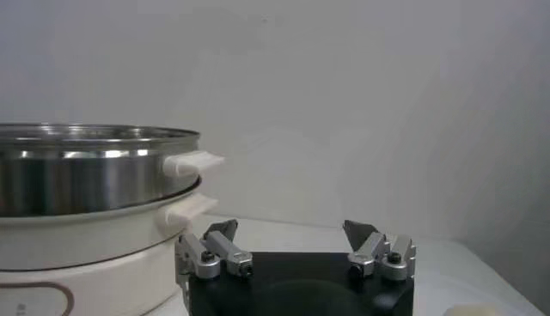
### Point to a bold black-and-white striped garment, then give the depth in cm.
I can't answer that: there isn't a bold black-and-white striped garment in the photo.

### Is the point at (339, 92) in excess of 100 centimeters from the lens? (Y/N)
N

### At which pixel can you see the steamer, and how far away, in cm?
(86, 173), 27 centimeters

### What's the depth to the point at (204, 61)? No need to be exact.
66 centimeters

